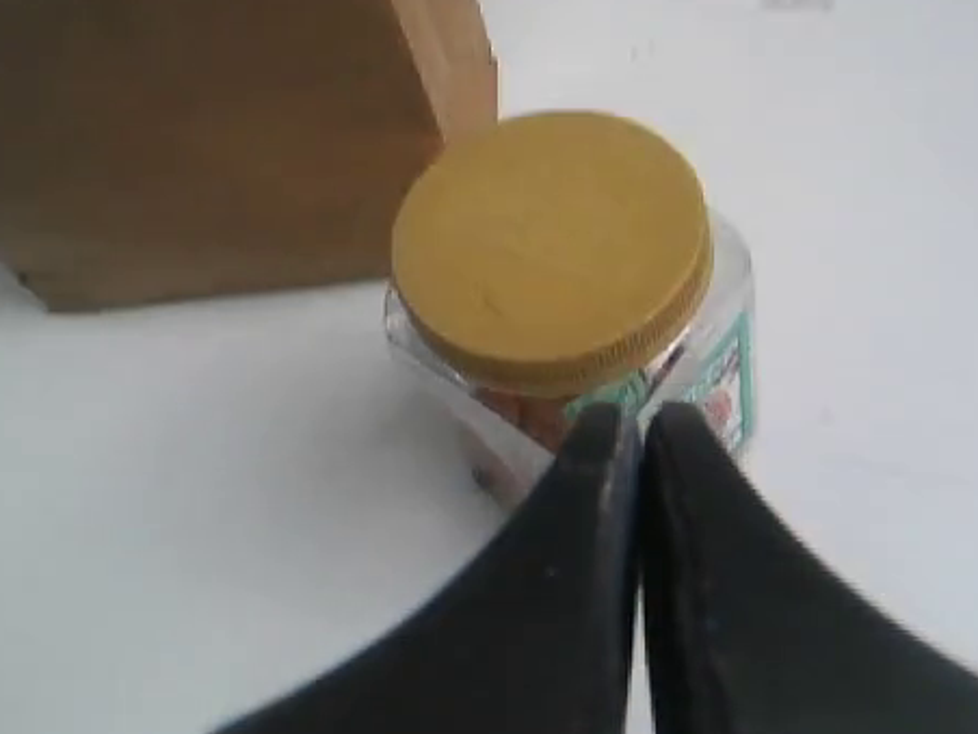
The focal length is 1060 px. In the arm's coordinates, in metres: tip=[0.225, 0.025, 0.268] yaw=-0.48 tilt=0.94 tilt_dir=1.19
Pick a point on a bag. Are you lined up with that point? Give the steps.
Bag: pixel (197, 22)
Spot straight below the gripper: below the image
Error right in the image ≈ -0.166 m
Error up in the image ≈ 0.225 m
Image right, in the arm's axes = (cos(yaw), sin(yaw)) = (cos(-0.48), sin(-0.48)) = (0.887, -0.462)
Image up, in the arm's axes = (-sin(yaw), cos(yaw)) = (0.462, 0.887)
Move = error right · image right + error up · image up = -0.166 · (0.887, -0.462) + 0.225 · (0.462, 0.887) = (-0.043, 0.276) m
Target = tip + move = (0.225, 0.025) + (-0.043, 0.276) = (0.182, 0.301) m
Distance to move = √((-0.043)² + 0.276²) = 0.279 m
Lined up (within 0.02 m)? 0.279 ≥ 0.02, so no
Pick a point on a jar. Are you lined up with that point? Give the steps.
Jar: pixel (565, 293)
Spot straight below the gripper: below the image
Error right in the image ≈ -0.034 m
Error up in the image ≈ 0.110 m
Image right, in the arm's axes = (cos(yaw), sin(yaw)) = (cos(-0.48), sin(-0.48)) = (0.887, -0.462)
Image up, in the arm's axes = (-sin(yaw), cos(yaw)) = (0.462, 0.887)
Move = error right · image right + error up · image up = -0.034 · (0.887, -0.462) + 0.110 · (0.462, 0.887) = (0.021, 0.113) m
Target = tip + move = (0.225, 0.025) + (0.021, 0.113) = (0.246, 0.138) m
Distance to move = √(0.021² + 0.113²) = 0.115 m
Lined up (within 0.02 m)? 0.115 ≥ 0.02, so no
